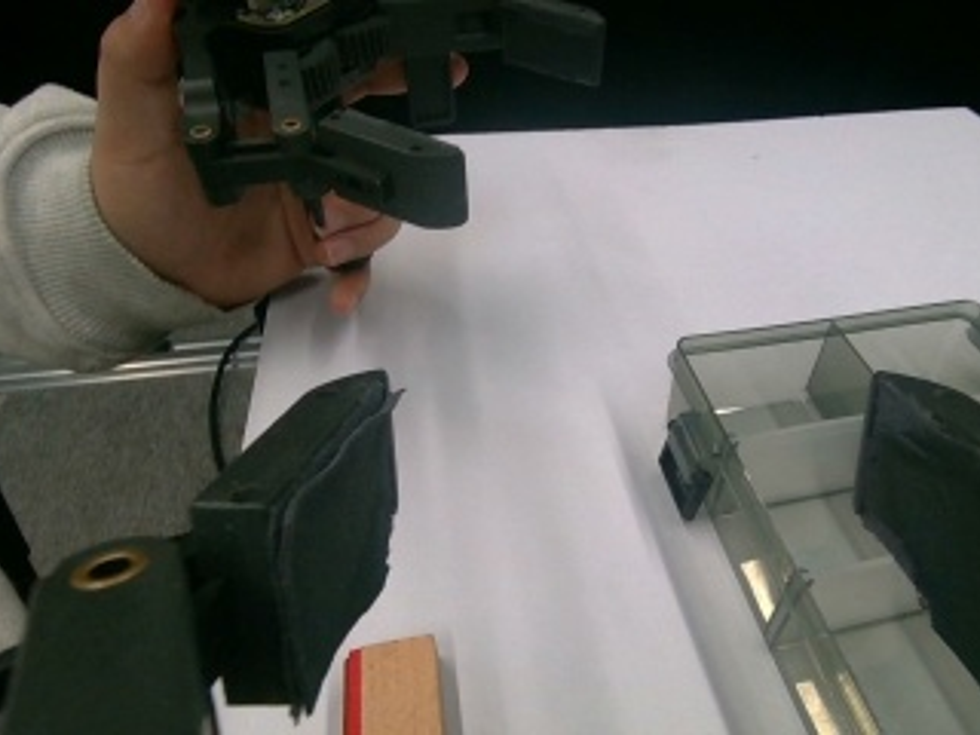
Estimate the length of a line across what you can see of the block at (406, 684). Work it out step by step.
Real span ≈ 2.6 cm
Edges: (344, 684), (442, 684)
Span in the image = 442 - 344 = 98 px
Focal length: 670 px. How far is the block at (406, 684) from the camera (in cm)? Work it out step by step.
Depth = focal length · real span / span in the image = 670 · 2.6 / 98 = 17.8 cm
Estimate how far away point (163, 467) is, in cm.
102.5
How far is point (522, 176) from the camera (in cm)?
40.9
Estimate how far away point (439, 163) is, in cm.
16.8
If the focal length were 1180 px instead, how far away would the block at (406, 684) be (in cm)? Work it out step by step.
Depth = focal length · real span / span in the image = 1180 · 2.6 / 98 = 31.3 cm
